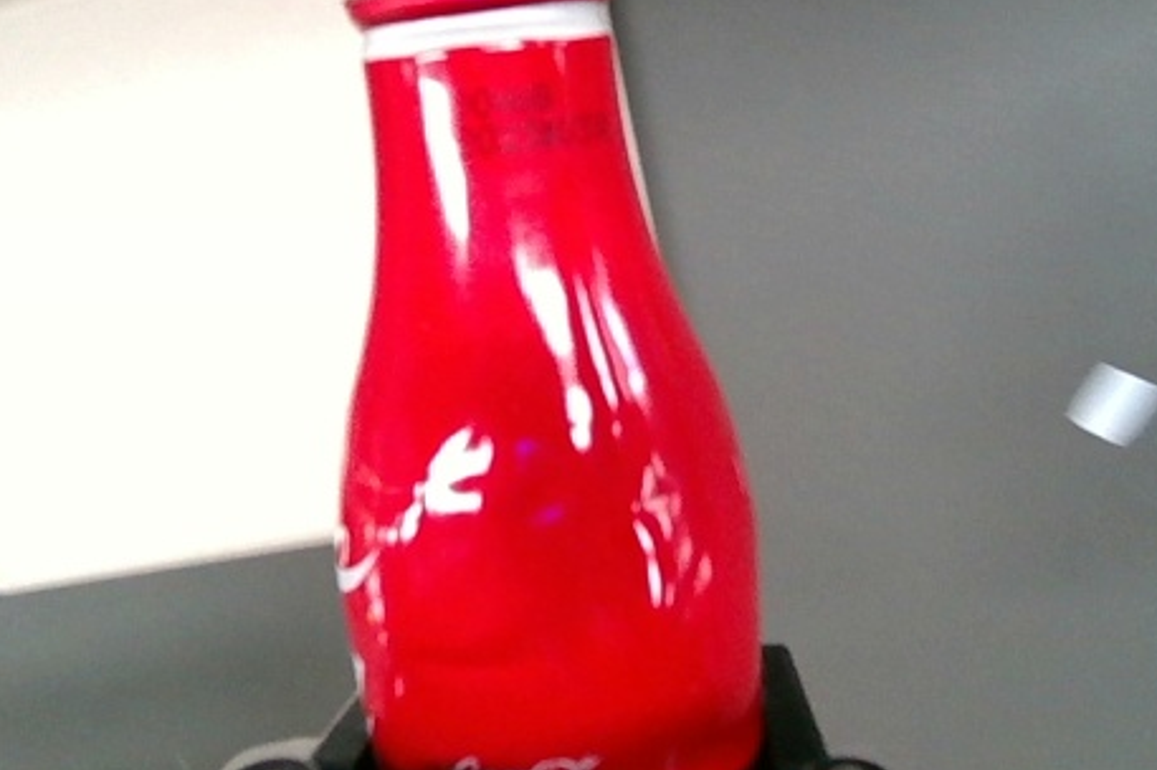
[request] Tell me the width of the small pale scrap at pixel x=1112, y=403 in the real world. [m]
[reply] 0.033m.
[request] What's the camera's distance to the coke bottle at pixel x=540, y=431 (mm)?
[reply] 107mm.
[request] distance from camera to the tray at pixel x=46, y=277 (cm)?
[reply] 44.8cm.
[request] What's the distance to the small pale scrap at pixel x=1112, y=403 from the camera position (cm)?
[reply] 40.8cm.
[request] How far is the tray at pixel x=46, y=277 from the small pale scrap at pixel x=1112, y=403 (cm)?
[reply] 47.8cm.
